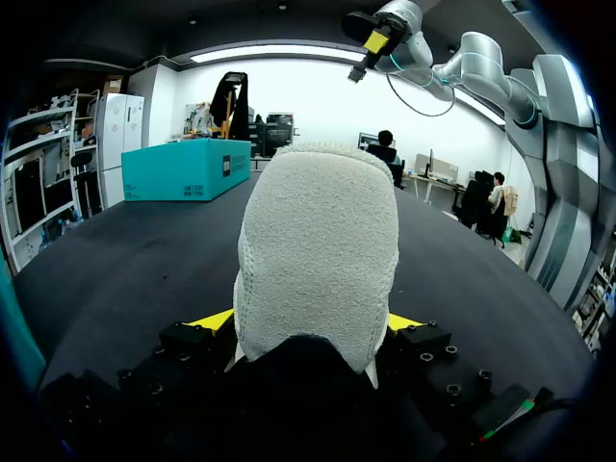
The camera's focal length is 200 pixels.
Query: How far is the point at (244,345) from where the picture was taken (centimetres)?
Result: Around 6.8 cm.
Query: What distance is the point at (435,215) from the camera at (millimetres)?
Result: The point at (435,215) sits about 502 mm away.
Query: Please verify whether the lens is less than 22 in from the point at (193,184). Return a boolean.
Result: True
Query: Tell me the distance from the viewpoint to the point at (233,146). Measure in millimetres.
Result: Looks like 506 mm.
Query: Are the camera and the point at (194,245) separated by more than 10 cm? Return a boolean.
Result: True
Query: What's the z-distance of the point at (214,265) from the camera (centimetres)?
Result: 20.0 cm from the camera.
